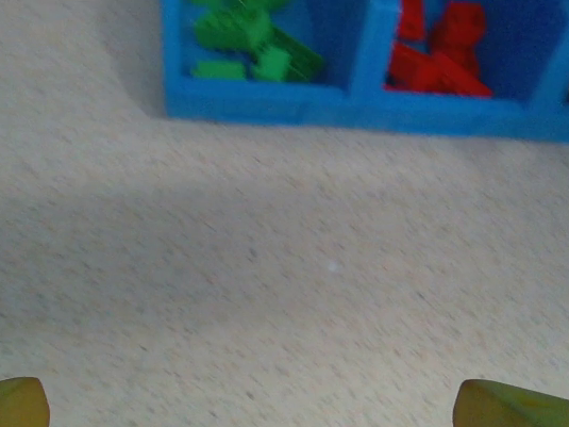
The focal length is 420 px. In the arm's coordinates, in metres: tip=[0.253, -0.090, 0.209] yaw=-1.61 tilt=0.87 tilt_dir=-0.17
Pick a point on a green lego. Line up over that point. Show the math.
Green lego: at (217, 69)
Going straight down, the gripper lands at: (201, 412)
Offset right in the image ≈ -0.002 m
Offset up in the image ≈ 0.263 m
Image right, in the arm's axes = (cos(yaw), sin(yaw)) = (cos(-1.61), sin(-1.61)) = (-0.039, -0.999)
Image up, in the arm's axes = (-sin(yaw), cos(yaw)) = (0.999, -0.039)
Move = offset right * image right + offset up * image up = -0.002 * (-0.039, -0.999) + 0.263 * (0.999, -0.039) = (0.263, -0.008) m
Target = tip + move = (0.253, -0.090) + (0.263, -0.008) = (0.516, -0.098) m
Length of the move = sqrt(0.263^2 + (-0.008)^2) = 0.263 m
Lined up before the move (within 0.02 m)? 0.263 >= 0.02, so no
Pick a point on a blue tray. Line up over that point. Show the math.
Blue tray: at (530, 52)
Going straight down, the gripper lands at: (201, 412)
Offset right in the image ≈ 0.260 m
Offset up in the image ≈ 0.285 m
Image right, in the arm's axes = (cos(yaw), sin(yaw)) = (cos(-1.61), sin(-1.61)) = (-0.039, -0.999)
Image up, in the arm's axes = (-sin(yaw), cos(yaw)) = (0.999, -0.039)
Move = offset right * image right + offset up * image up = 0.260 * (-0.039, -0.999) + 0.285 * (0.999, -0.039) = (0.275, -0.271) m
Target = tip + move = (0.253, -0.090) + (0.275, -0.271) = (0.528, -0.361) m
Length of the move = sqrt(0.275^2 + (-0.271)^2) = 0.386 m
Lined up before the move (within 0.02 m)? 0.386 >= 0.02, so no
